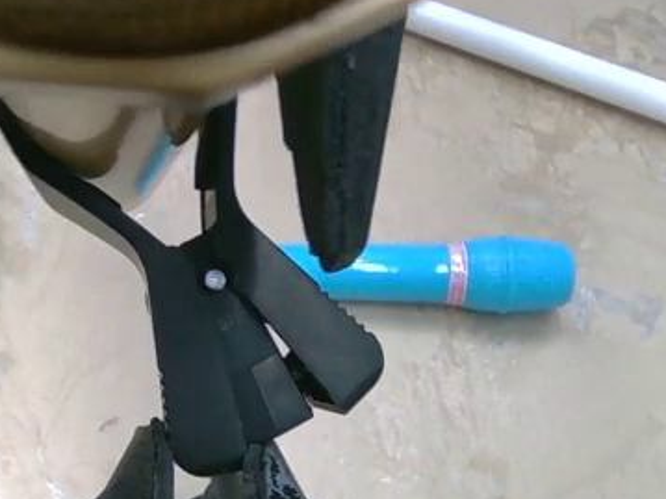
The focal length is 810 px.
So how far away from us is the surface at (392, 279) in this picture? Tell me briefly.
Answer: 47 cm or so.
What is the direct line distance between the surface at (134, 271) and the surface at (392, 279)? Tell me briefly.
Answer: Estimated: 16 cm.
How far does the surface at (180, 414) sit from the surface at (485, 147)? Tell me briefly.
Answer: roughly 48 cm
